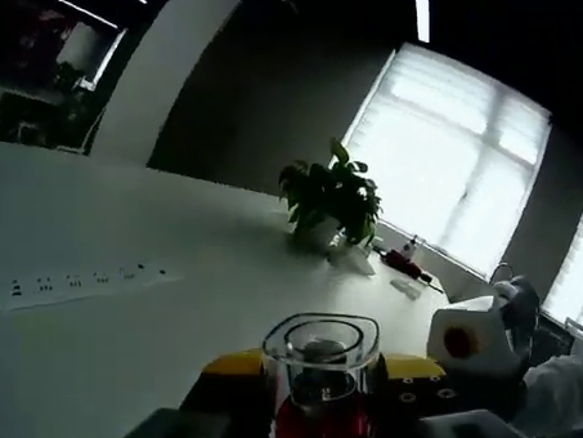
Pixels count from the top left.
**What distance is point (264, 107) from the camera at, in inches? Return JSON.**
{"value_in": 107.9}

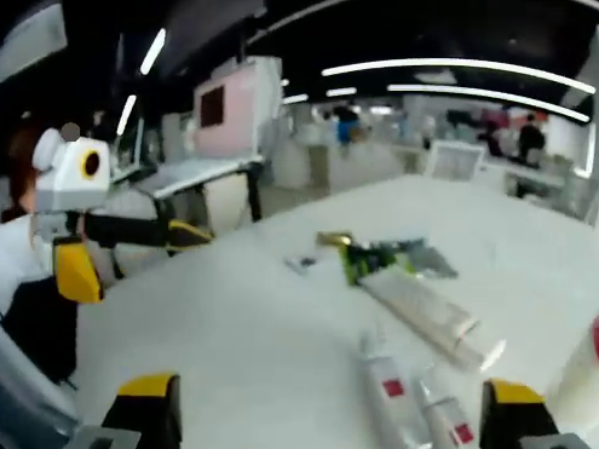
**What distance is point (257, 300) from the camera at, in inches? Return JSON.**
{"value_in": 11.8}

